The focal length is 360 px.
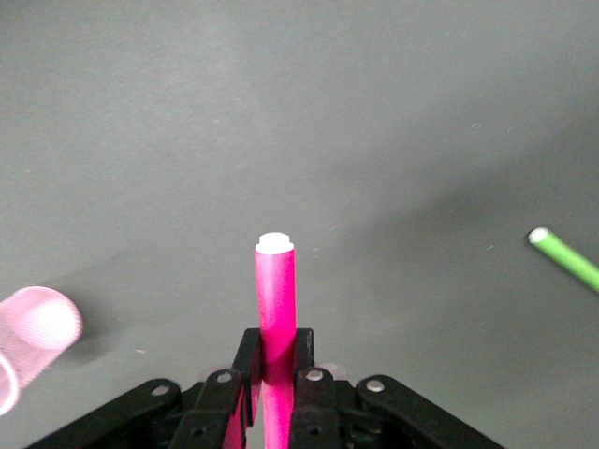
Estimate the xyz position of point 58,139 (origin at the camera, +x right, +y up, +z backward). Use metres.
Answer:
(-0.234, 0.085, -0.345)

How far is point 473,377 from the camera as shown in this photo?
40.5 cm

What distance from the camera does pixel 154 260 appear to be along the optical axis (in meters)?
0.38

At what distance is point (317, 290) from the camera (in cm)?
38.1

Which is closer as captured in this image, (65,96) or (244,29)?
(244,29)

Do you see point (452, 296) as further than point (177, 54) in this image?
Yes

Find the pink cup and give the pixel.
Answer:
(33,337)

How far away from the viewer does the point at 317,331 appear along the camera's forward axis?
0.40 m

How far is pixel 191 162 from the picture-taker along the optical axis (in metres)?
0.35

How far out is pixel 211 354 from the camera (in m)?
0.41

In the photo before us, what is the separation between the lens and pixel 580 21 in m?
0.30

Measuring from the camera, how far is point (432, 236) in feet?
1.18

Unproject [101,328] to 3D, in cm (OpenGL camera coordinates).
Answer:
(-22.7, -11.3, -40.6)

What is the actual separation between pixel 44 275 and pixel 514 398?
54.1cm

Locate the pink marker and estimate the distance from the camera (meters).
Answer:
(276, 290), 0.144 meters

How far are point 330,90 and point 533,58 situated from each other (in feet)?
0.57

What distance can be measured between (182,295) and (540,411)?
1.402ft

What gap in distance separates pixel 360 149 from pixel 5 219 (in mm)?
368

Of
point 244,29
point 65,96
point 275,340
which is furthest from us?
point 65,96
